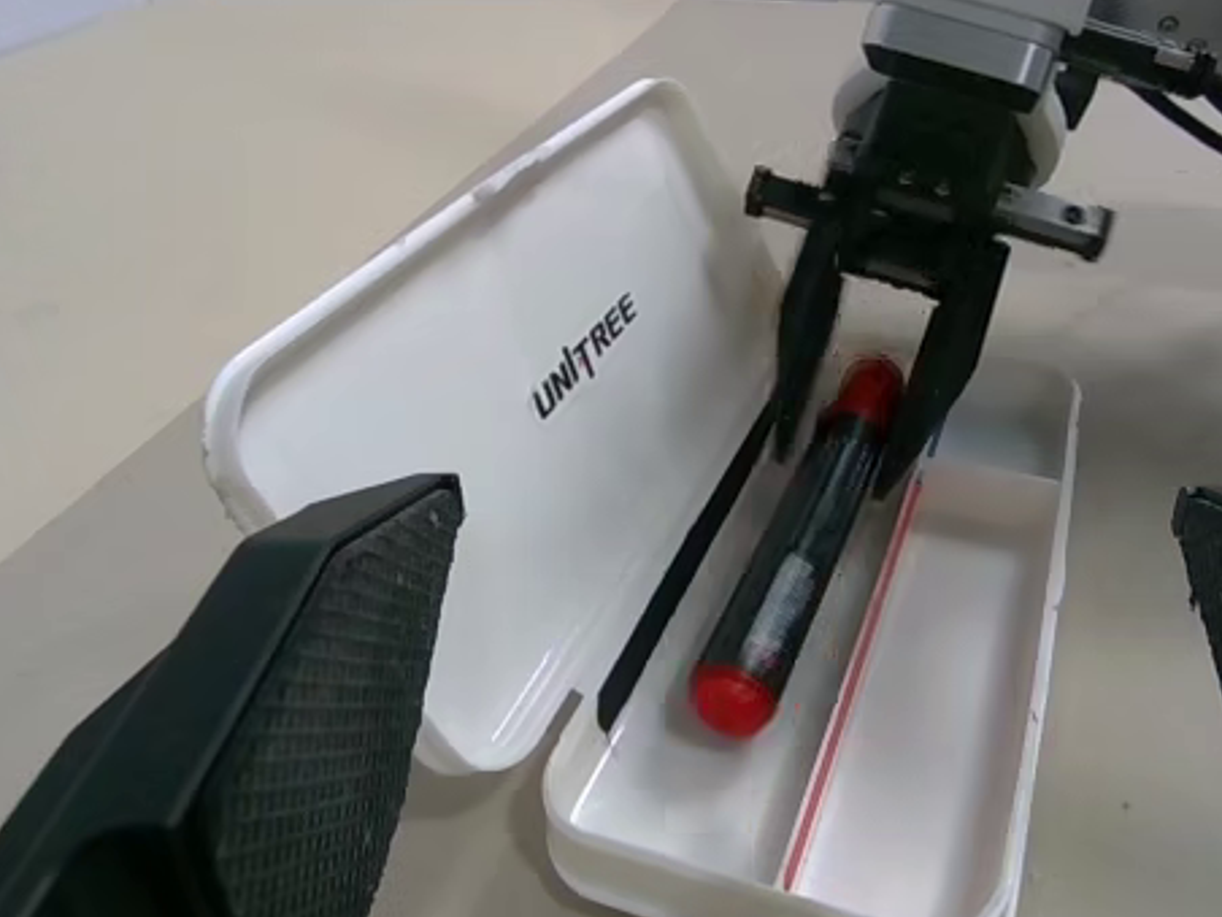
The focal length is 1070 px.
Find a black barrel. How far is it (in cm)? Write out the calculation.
Position in the image: (807, 539)
Endpoints: (766, 531), (838, 563)
Apparent size = √((838 - 766)² + (563 - 531)²) = 79 px
Physical size ≈ 1.8 cm
Depth = focal length · physical size / apparent size = 1070 · 1.8 / 79 = 24.4 cm
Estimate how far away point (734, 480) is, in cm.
29.2
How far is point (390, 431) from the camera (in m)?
0.199
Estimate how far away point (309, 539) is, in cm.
7.5
